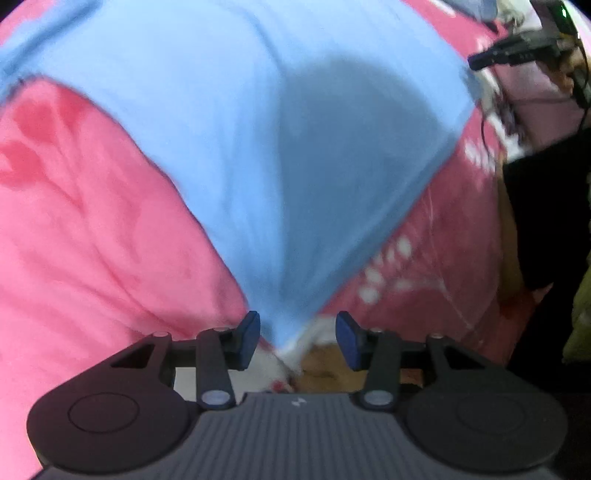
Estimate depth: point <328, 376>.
7.2 inches or so.
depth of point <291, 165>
Close to 7.5 inches.
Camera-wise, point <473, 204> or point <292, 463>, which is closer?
Should be point <292, 463>.
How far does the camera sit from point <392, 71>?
Maybe 9.6 inches.
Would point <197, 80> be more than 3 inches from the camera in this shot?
yes
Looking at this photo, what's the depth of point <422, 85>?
The camera is 10.1 inches from point <422, 85>.
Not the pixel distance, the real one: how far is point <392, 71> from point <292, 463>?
13.0 inches
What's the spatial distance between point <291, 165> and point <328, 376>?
Around 6.1 inches, point to point.
